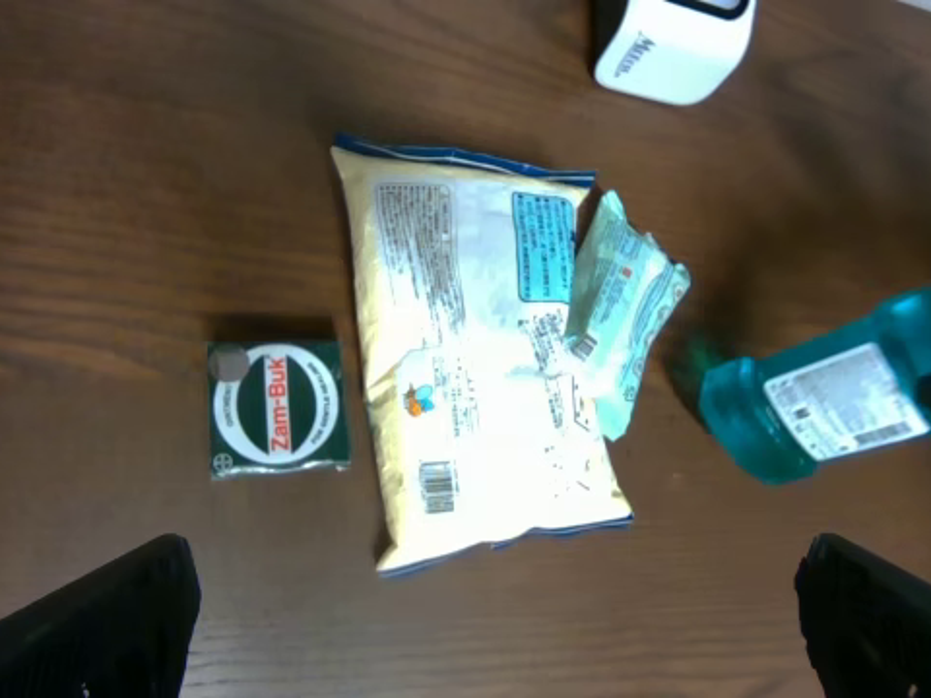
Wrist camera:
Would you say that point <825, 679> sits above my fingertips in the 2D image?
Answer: no
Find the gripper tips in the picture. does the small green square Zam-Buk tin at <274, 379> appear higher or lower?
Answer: higher
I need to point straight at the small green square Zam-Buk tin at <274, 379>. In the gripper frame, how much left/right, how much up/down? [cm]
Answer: left: 10 cm, then down: 7 cm
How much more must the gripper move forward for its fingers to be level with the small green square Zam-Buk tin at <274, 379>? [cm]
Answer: approximately 19 cm
